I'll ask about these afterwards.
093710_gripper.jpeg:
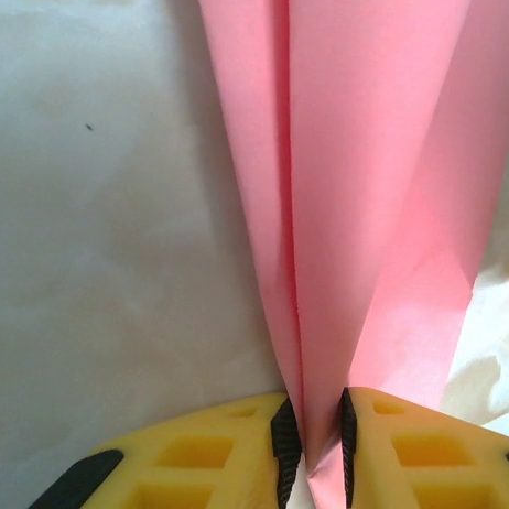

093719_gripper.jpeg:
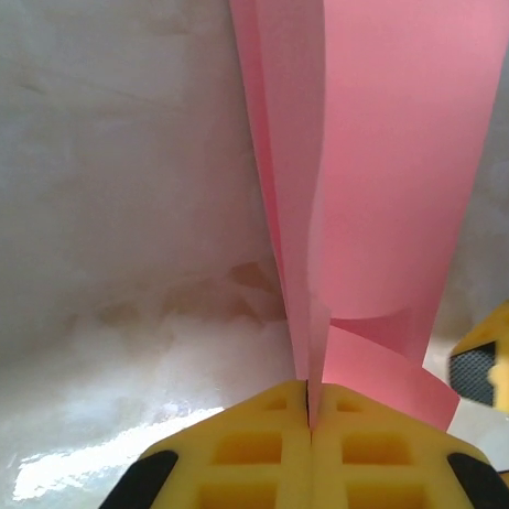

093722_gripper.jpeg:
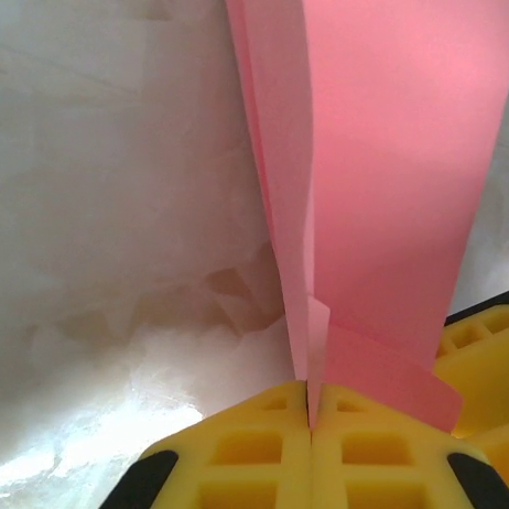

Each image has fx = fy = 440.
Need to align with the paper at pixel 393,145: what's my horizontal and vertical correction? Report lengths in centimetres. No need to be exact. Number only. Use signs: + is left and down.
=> (-3, -4)
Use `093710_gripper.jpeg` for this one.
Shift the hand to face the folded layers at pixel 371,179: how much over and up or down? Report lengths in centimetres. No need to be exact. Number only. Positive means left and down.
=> (-1, -5)
